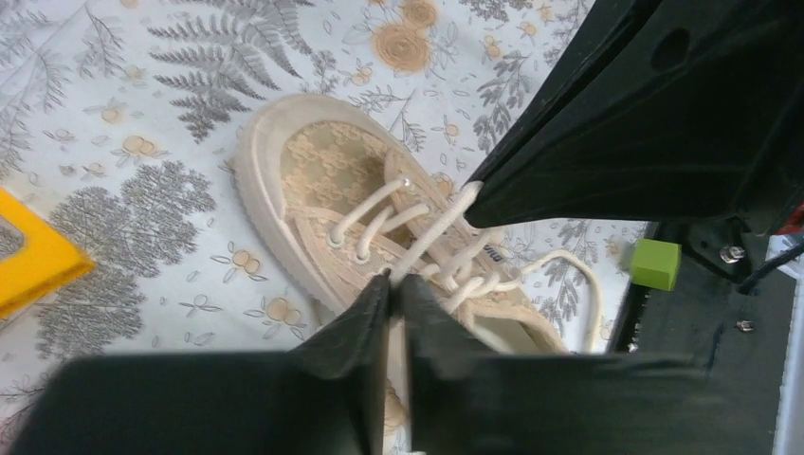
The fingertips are 4.0 inches off the table.
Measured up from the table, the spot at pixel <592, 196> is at 5.6 inches.
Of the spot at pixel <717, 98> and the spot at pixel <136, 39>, the spot at pixel <717, 98> is higher.
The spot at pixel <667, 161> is 6.5 inches above the table.
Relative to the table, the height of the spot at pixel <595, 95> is 6.9 inches.
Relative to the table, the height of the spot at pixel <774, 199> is 6.8 inches.
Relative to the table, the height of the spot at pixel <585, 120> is 6.7 inches.
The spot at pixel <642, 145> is 6.5 inches above the table.
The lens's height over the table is 9.7 inches.
